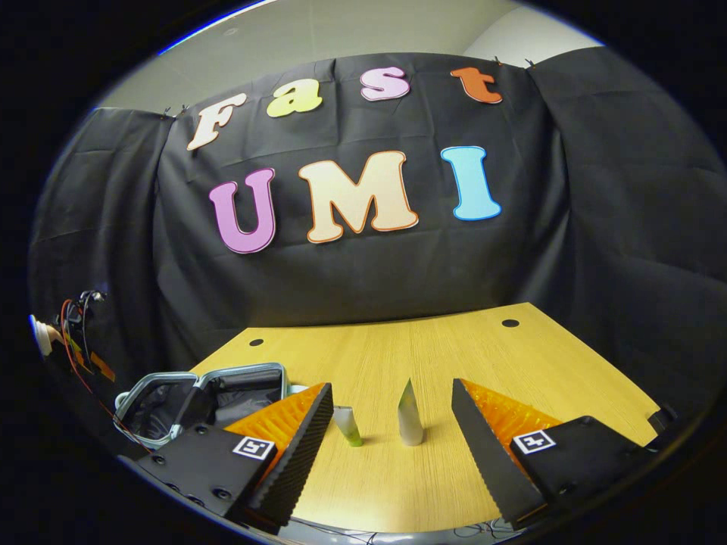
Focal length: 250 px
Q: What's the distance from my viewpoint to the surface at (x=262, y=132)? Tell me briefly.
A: Close to 769 millimeters.
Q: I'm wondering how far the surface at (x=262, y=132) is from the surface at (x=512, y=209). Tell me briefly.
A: It comes to 1014 millimeters.
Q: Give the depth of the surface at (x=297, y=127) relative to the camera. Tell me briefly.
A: That's 759 millimeters.
